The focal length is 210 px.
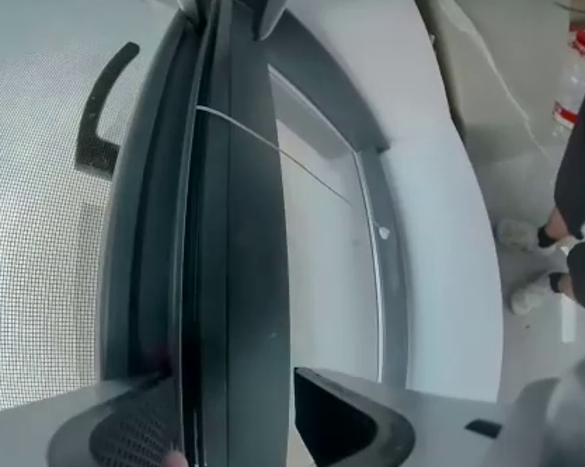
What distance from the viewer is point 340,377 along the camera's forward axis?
70mm

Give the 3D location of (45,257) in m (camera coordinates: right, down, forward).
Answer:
(-0.158, 0.007, 0.079)

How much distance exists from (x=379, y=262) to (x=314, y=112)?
46.9cm

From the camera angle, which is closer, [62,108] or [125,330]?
[125,330]

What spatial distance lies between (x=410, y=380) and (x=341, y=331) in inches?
13.77

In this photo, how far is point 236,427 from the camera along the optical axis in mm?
84

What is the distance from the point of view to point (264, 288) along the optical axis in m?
0.144

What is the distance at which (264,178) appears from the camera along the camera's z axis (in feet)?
0.569

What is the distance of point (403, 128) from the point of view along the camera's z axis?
0.683 meters

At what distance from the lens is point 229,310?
112 mm

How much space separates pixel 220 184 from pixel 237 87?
0.277 feet

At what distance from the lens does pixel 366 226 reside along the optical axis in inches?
26.52

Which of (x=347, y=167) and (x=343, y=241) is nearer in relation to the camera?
(x=343, y=241)

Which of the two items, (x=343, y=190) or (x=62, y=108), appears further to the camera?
(x=343, y=190)

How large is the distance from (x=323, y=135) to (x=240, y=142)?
1.760 ft

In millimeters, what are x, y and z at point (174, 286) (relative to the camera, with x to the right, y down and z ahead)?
(-52, 23, 83)

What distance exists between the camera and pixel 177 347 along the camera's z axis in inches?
2.94

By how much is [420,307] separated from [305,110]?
639 millimetres

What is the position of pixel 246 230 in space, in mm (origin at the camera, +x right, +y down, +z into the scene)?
(-31, -2, 142)

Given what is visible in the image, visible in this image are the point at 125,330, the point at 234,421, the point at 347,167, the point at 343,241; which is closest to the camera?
the point at 125,330

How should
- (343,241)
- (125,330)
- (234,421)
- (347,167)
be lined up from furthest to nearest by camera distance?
(347,167) > (343,241) > (234,421) > (125,330)

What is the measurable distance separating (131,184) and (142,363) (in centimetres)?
8.4

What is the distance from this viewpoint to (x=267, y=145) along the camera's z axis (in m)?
0.156
